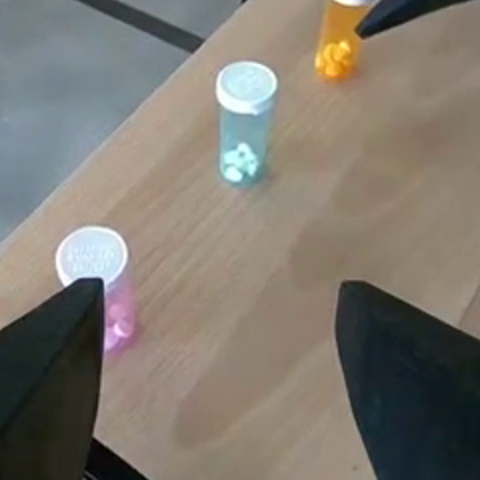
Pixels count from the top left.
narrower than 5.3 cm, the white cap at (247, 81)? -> Yes.
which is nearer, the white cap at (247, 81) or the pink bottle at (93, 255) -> the pink bottle
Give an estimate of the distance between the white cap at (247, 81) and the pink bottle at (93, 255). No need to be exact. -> I'd say 4 in.
